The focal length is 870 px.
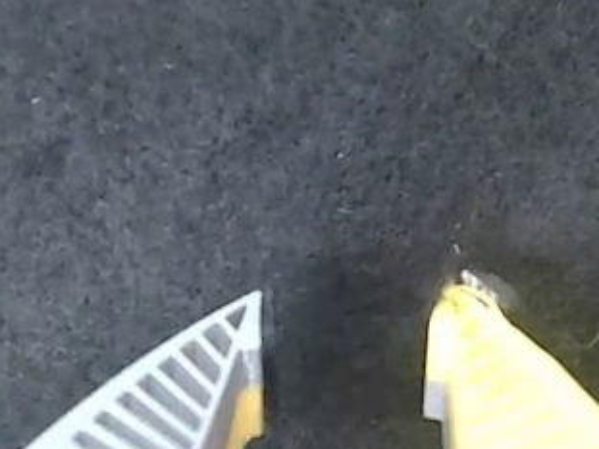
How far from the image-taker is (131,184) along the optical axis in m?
0.132

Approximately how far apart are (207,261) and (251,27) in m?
0.035

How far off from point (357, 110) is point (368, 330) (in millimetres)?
33

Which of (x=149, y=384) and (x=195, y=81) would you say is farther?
(x=195, y=81)

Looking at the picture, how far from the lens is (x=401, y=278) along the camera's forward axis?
130 mm

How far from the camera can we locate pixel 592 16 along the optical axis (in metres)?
0.122

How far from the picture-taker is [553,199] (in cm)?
12.6

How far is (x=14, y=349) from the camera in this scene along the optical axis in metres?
0.138

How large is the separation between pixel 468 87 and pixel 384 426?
5.2 centimetres

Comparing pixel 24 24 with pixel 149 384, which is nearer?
pixel 149 384

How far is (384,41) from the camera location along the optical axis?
125 millimetres

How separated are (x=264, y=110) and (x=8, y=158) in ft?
0.131

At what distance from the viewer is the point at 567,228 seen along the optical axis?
0.126 m

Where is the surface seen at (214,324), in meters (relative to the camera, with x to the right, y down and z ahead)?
(-0.011, 0.013, 0.118)

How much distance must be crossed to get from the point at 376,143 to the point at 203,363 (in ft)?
0.132

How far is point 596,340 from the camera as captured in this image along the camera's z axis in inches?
5.04

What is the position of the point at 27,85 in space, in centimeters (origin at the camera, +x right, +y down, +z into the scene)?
(-4.1, -2.1, 13.2)

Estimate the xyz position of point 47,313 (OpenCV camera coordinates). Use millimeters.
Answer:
(-39, 14, 136)

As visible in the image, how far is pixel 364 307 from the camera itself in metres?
0.131

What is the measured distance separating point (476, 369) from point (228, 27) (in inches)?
2.35
